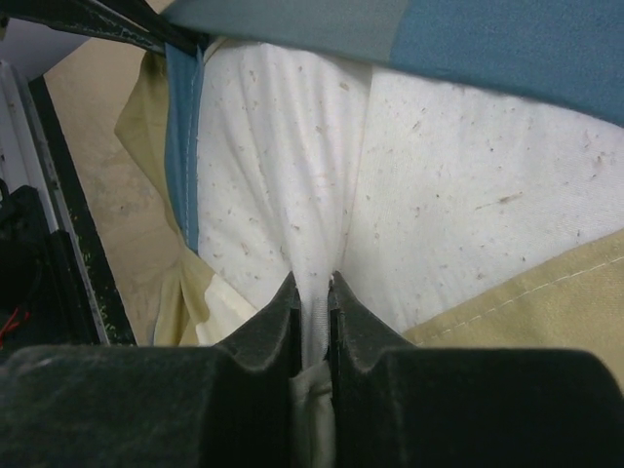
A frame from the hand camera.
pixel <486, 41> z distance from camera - 153 millimetres
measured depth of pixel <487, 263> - 148 millimetres
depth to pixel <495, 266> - 147 millimetres
